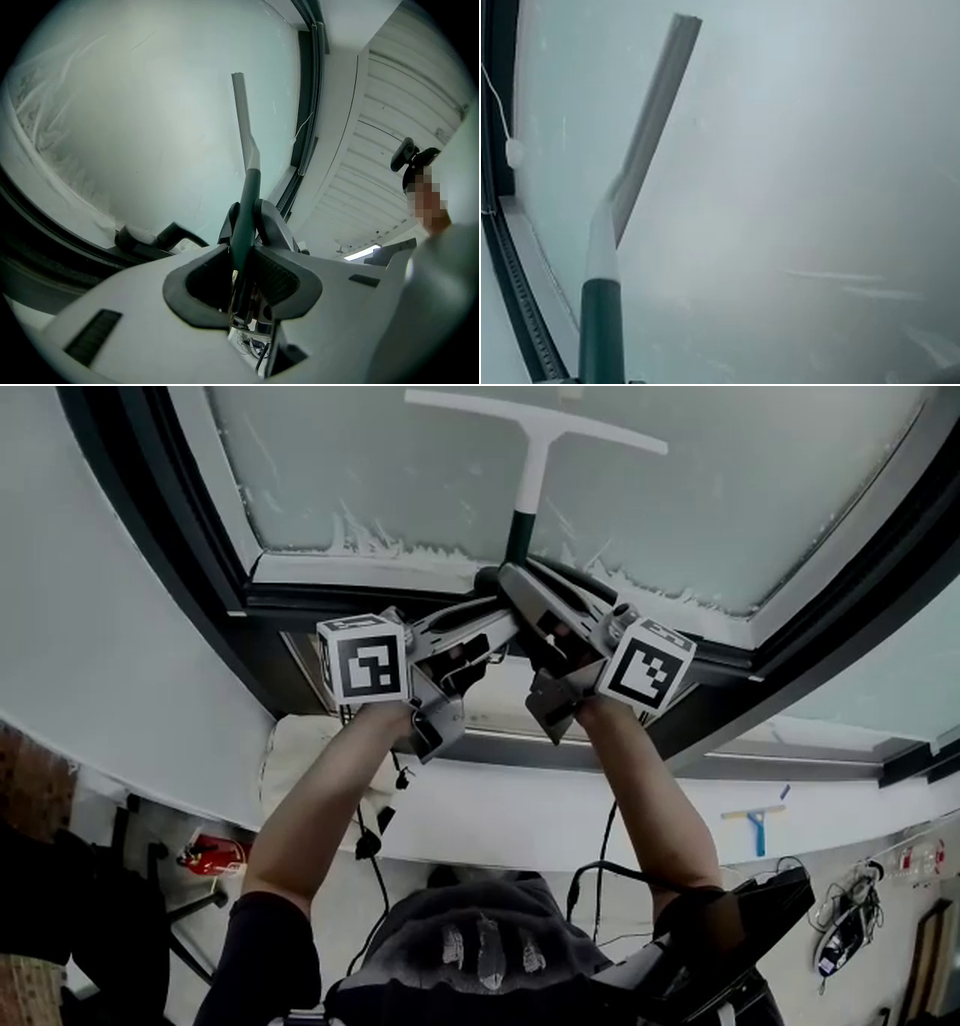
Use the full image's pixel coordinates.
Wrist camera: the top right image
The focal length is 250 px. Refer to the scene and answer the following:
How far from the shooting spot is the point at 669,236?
0.737 ft

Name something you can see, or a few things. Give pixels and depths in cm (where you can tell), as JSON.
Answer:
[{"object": "blade", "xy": [653, 116]}, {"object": "handle", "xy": [606, 346], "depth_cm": 8.0}, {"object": "glass", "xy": [875, 149]}]

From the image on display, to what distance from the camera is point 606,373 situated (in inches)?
2.87

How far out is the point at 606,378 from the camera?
0.07 metres

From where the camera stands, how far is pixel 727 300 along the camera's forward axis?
0.19 m

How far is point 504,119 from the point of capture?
44.6 cm

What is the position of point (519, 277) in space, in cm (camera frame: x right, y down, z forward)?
(-41.3, 16.6, 38.3)

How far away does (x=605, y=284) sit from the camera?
0.10 meters

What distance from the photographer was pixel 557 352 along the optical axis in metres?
0.32

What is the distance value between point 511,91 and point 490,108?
63 millimetres

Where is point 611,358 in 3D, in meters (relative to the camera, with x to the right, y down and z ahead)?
(-0.039, 0.066, 0.078)

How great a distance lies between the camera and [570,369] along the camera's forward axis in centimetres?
30.4
